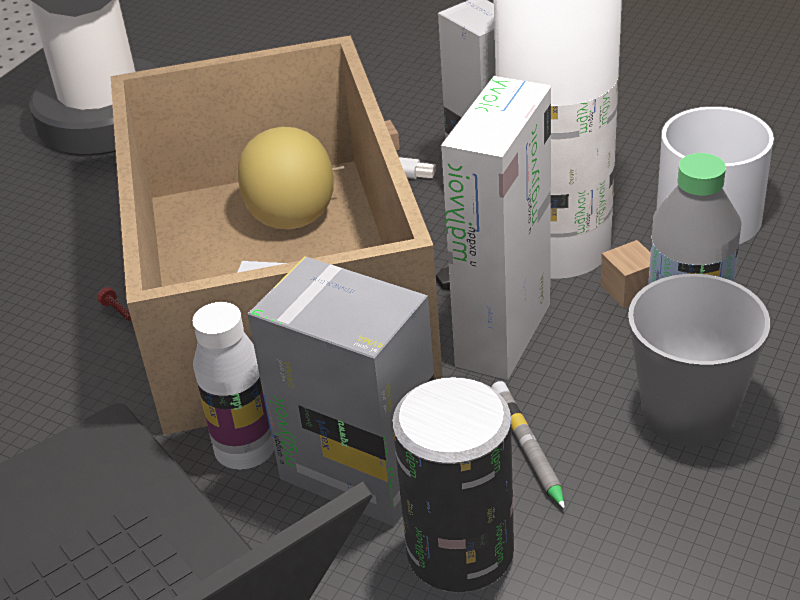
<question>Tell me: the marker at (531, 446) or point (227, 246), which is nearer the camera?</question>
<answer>the marker at (531, 446)</answer>
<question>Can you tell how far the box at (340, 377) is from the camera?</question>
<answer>around 72.9 cm</answer>
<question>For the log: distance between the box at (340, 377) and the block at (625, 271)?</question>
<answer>around 28.7 cm</answer>
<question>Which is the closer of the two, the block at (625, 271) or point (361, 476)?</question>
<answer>point (361, 476)</answer>
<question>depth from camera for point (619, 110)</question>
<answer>around 115.1 cm</answer>
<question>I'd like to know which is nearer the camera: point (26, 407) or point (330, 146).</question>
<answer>point (26, 407)</answer>
